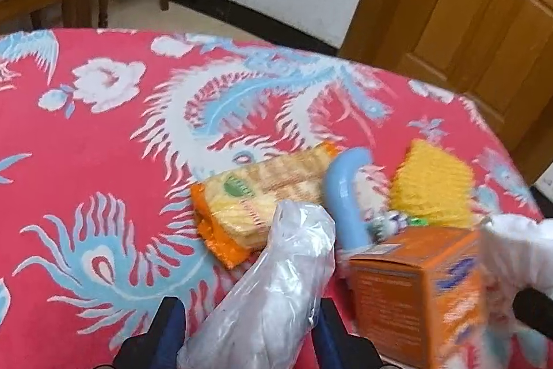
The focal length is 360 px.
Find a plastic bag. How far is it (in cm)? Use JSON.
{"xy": [241, 354], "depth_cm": 9.9}
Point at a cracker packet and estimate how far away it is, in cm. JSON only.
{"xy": [235, 204], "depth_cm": 16.7}
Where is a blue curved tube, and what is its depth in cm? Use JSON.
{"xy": [340, 198], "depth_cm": 16.9}
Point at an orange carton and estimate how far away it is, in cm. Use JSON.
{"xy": [417, 287], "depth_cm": 11.9}
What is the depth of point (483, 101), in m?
1.249
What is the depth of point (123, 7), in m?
1.523
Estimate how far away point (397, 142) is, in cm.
26.8
